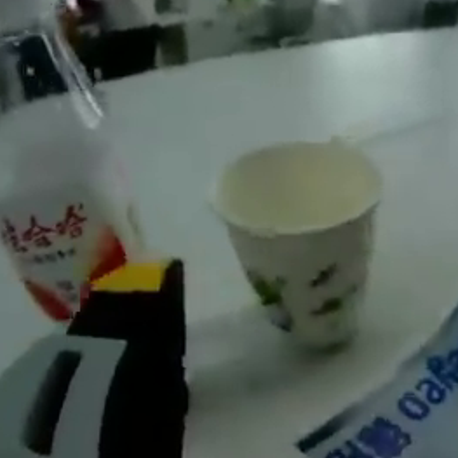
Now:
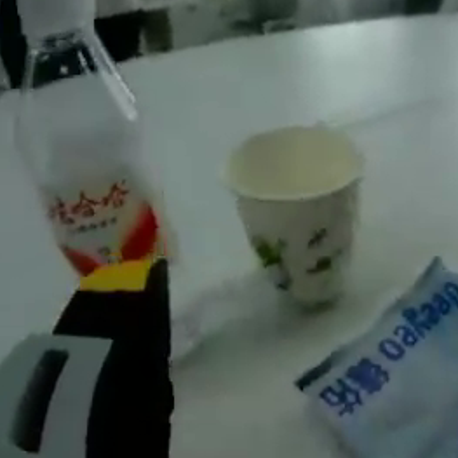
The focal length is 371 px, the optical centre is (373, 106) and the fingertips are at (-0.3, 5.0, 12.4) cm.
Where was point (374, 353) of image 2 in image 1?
[392, 412]
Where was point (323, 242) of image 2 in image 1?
[331, 281]
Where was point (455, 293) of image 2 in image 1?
out of view
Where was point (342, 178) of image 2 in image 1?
[357, 204]
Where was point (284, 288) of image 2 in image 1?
[286, 328]
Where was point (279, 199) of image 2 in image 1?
[276, 233]
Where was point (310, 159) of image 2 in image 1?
[319, 178]
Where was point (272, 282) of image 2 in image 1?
[272, 322]
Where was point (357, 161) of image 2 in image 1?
[375, 179]
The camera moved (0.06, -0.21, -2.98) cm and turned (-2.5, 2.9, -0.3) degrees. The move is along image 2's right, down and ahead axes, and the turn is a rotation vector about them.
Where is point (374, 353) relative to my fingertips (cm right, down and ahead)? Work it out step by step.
Match in image 1: (392, 412)
Lens distortion: too large to triangulate
Estimated depth ≈ 12.8 cm
Right of the camera ≈ 0.0 cm
Down from the camera ≈ 10.2 cm
Offset = (right, down, depth) - fingertips = (0.0, 10.2, 12.8) - (-0.3, 5.0, 12.4) = (0.3, 5.2, 0.4) cm
Would the fingertips close on that exact spot? no
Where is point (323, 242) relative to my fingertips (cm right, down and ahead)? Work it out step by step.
Match in image 1: (331, 281)
Lens distortion: too large to triangulate
Estimated depth ≈ 15.6 cm
Right of the camera ≈ -2.2 cm
Down from the camera ≈ 6.1 cm
Offset = (right, down, depth) - fingertips = (-2.2, 6.1, 15.6) - (-0.3, 5.0, 12.4) = (-1.9, 1.1, 3.2) cm
Would the fingertips close on that exact spot? no
